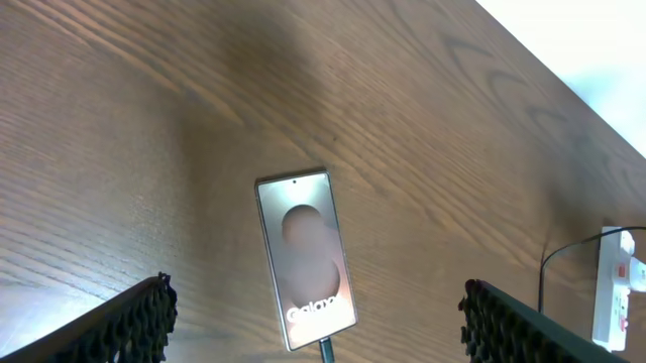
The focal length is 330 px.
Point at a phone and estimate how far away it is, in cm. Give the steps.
Pixel: (308, 263)
Edges: (291, 176), (322, 338)
Size in pixels = sqrt((322 - 291)^2 + (338 - 176)^2) = 165 px
Physical size ≈ 16.3 cm
Depth = focal length * physical size / size in pixels = 330 * 16.3 / 165 = 32.6 cm
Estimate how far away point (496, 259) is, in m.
0.46
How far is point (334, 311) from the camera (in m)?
0.33
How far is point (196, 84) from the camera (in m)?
0.30
